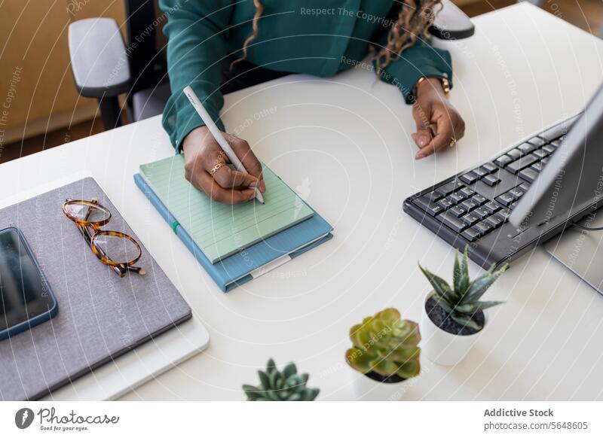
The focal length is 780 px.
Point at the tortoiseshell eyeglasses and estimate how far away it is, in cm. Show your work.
Position in the image: (103, 238)
Opposite edges: (69, 199), (141, 275)
Span in the image = √((141 − 69)² + (275 − 199)²) = 105 px
Physical span ≈ 11.0 cm
Depth = focal length × physical span ÷ span in the image = 780 × 11.0 ÷ 105 = 81.7 cm
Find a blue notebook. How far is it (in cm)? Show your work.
Position in the image: (253, 253)
Opposite edges: (137, 185), (329, 239)
Span in the image = √((329 − 137)² + (239 − 185)²) = 199 px
Physical span ≈ 21.6 cm
Depth = focal length × physical span ÷ span in the image = 780 × 21.6 ÷ 199 = 84.7 cm
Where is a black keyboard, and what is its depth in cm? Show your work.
Position in the image: (489, 202)
Opposite edges: (442, 238), (575, 117)
Span in the image = √((575 − 442)² + (238 − 117)²) = 180 px
Physical span ≈ 20.6 cm
Depth = focal length × physical span ÷ span in the image = 780 × 20.6 ÷ 180 = 89.3 cm
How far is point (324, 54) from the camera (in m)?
1.13
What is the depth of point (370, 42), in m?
1.19
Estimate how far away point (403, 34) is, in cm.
118.3
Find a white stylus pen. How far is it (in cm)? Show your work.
Position in the image: (218, 136)
Opposite edges: (186, 86), (263, 202)
Span in the image = √((263 − 186)² + (202 − 86)²) = 139 px
Physical span ≈ 15.9 cm
Depth = focal length × physical span ÷ span in the image = 780 × 15.9 ÷ 139 = 89.2 cm
